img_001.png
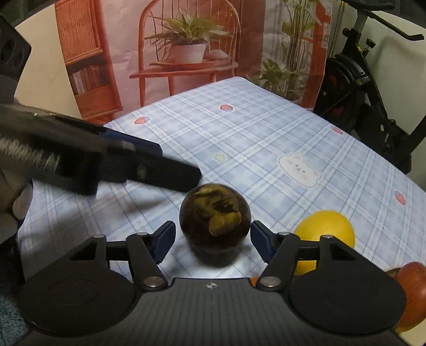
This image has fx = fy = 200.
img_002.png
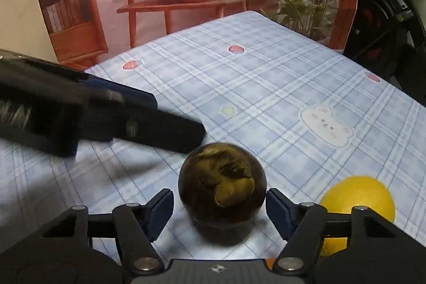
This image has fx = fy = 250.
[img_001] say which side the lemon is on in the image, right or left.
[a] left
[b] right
[b] right
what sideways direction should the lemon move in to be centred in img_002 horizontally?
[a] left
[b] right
[a] left
